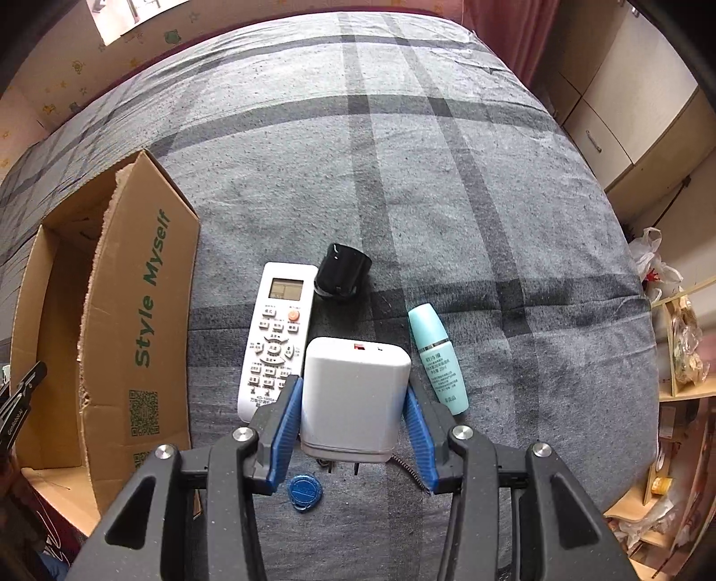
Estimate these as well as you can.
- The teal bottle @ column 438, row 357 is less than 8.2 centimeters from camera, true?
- No
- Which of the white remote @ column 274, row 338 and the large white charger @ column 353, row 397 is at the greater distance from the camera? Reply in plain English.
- Between the white remote @ column 274, row 338 and the large white charger @ column 353, row 397, the greater distance from the camera belongs to the white remote.
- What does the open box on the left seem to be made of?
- Brown cardboard
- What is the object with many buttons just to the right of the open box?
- A white remote control
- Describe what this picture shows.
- A gripper with blue pads holds a white block-shaped device over a grey checked cover, with a remote, a black cap-like object, a light teal bottle, a small blue round item and an open cardboard box nearby.
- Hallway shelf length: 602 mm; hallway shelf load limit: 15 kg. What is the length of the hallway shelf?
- 602 mm
